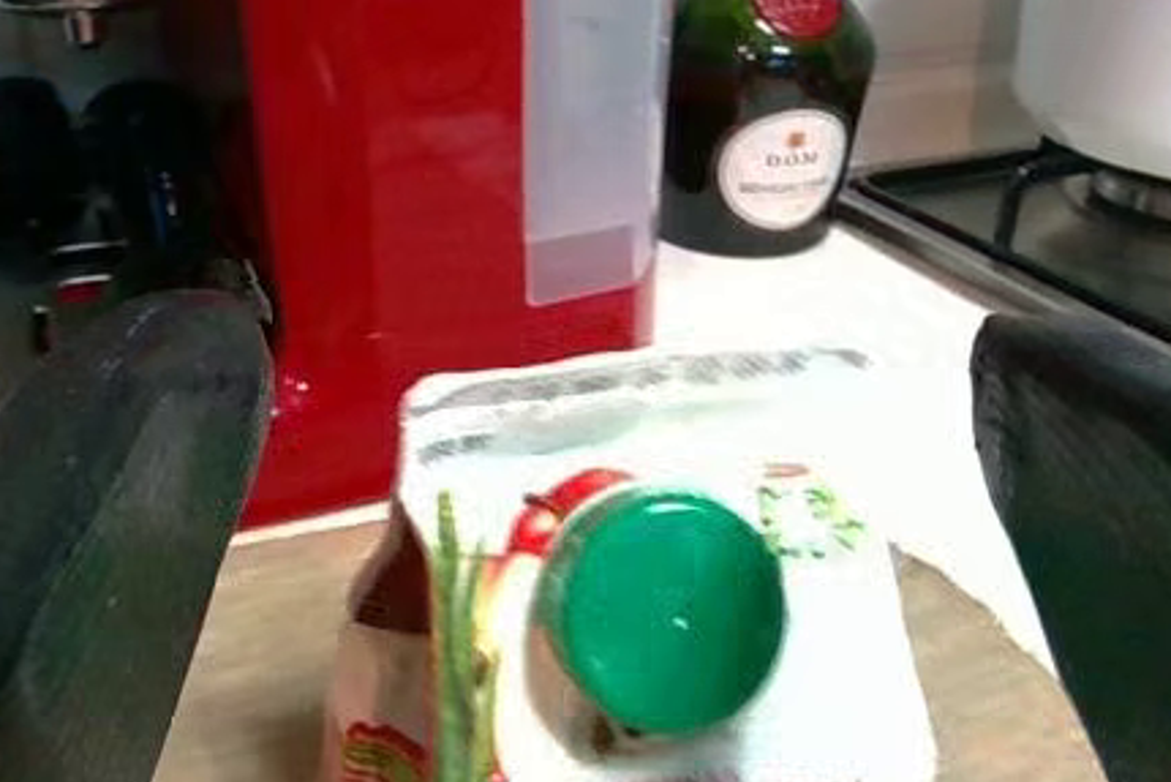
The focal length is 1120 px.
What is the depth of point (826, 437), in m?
0.152
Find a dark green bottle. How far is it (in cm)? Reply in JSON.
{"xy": [772, 39], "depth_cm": 44.4}
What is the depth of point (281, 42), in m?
0.261
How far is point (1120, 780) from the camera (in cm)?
8.0
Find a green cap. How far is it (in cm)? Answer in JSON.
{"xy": [663, 598], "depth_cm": 13.3}
